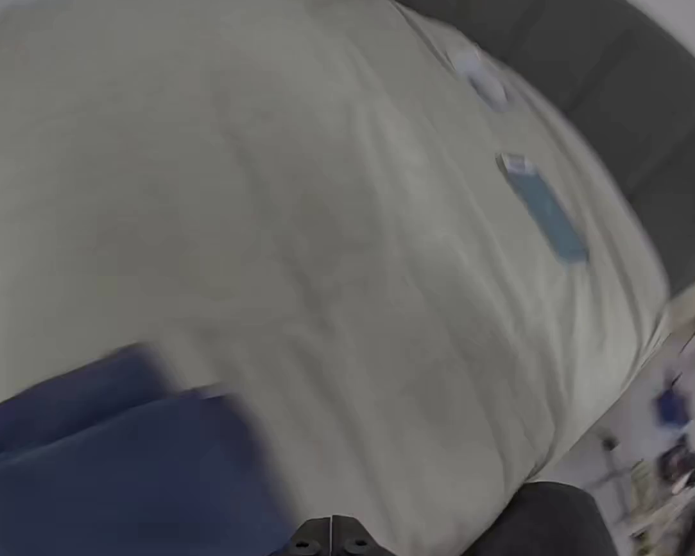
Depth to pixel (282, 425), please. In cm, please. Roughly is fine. About 17 cm
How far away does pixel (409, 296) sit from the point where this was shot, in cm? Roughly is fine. About 25 cm
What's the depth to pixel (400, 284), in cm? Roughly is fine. About 25 cm
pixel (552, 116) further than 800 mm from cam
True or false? False
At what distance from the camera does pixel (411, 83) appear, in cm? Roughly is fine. About 45 cm
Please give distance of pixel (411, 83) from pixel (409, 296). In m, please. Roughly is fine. About 0.34 m
